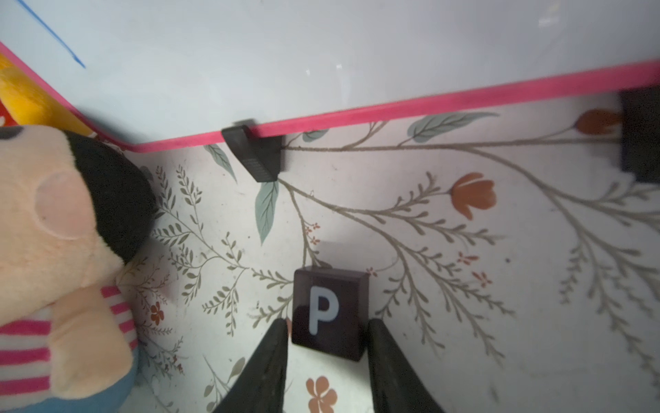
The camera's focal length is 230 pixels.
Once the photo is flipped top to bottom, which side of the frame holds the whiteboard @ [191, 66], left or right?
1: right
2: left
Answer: 2
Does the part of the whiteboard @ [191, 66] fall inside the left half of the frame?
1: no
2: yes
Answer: 2
